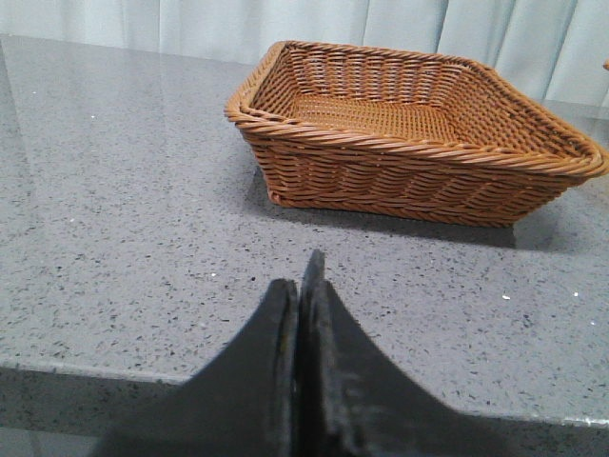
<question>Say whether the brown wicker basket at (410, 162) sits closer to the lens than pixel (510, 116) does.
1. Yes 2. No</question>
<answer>1</answer>
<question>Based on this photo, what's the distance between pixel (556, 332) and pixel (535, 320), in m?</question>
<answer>0.011 m.</answer>
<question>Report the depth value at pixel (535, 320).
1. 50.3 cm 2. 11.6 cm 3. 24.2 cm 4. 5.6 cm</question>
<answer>3</answer>
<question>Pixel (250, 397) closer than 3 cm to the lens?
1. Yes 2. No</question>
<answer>2</answer>
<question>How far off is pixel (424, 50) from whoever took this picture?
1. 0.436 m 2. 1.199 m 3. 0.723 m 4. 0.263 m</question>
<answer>3</answer>
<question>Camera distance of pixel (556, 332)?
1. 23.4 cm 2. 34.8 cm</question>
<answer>1</answer>
